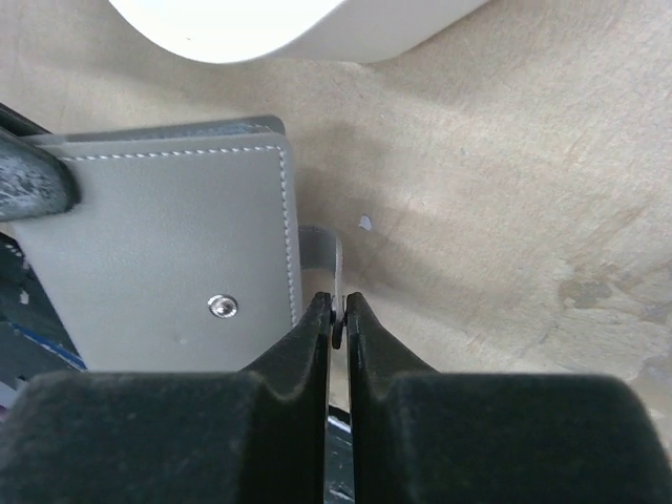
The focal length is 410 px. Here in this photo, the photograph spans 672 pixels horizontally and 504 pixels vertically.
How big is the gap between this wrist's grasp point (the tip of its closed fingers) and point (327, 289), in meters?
0.038

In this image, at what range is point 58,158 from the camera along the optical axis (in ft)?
0.338

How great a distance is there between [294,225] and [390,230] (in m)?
0.048

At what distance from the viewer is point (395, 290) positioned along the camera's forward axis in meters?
0.167

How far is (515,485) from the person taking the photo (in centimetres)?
2.9

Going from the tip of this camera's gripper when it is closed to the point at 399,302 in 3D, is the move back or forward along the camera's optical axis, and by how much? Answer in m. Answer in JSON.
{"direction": "forward", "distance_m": 0.019}

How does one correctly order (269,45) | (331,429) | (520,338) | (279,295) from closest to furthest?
1. (269,45)
2. (279,295)
3. (520,338)
4. (331,429)

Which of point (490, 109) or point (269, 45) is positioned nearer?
point (269, 45)

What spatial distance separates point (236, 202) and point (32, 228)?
0.054 m

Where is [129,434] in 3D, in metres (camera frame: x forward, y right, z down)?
(0.032, -0.017, 0.014)

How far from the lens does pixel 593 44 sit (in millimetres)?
115

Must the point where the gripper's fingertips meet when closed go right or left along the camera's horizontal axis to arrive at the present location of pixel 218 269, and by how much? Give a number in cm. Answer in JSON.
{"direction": "left", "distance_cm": 3.7}

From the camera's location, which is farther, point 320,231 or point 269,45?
point 320,231

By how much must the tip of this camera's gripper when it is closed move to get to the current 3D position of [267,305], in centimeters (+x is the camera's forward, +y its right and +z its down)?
(-1.4, -2.4, 0.0)

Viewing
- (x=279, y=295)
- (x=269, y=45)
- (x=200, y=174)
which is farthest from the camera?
(x=279, y=295)

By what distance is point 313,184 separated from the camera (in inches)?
6.42

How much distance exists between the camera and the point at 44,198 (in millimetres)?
102

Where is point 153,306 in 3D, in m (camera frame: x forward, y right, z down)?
(0.128, -0.059, 0.015)

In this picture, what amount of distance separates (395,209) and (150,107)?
116 mm

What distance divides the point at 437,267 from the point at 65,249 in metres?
0.121

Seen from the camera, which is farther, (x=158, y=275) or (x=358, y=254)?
(x=358, y=254)

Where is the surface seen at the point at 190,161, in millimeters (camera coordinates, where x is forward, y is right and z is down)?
(109, -40, -26)

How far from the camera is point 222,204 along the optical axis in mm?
116

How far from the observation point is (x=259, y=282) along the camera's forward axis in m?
0.131

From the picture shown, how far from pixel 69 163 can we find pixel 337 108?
86 millimetres

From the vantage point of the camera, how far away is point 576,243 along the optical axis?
0.136m

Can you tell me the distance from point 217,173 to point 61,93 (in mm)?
141
